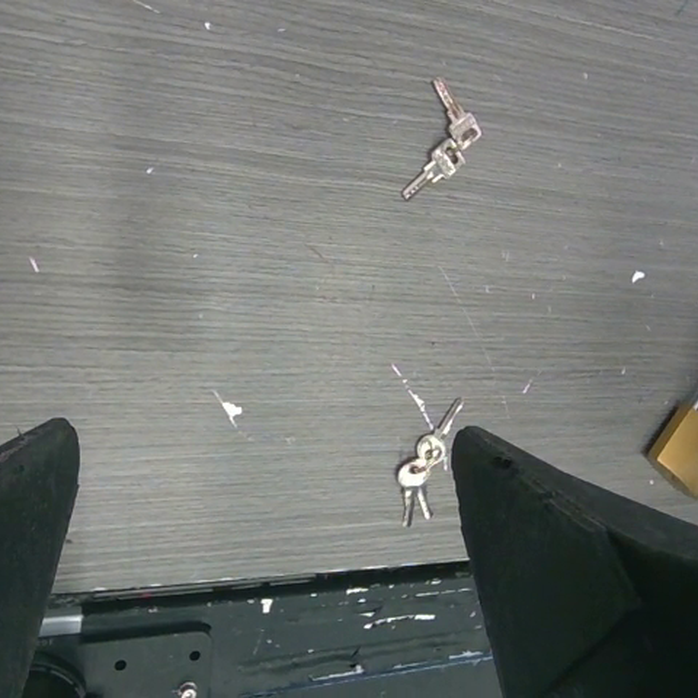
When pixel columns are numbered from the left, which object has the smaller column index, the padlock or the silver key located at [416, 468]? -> The silver key
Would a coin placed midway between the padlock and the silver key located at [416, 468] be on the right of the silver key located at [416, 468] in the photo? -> Yes
